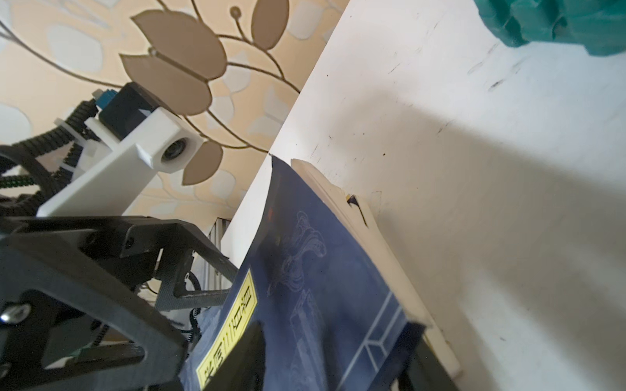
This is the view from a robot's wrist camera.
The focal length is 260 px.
1. Guess how far pixel (573, 25) is from the lens.
10.5 centimeters, roughly.
2. depth of pixel (113, 228)
Its depth is about 17.1 centimeters.
3. Camera-to-pixel (167, 140) range?
About 16.4 centimeters.
4. Is pixel (502, 196) at less than 23 centimeters from the camera?
Yes.
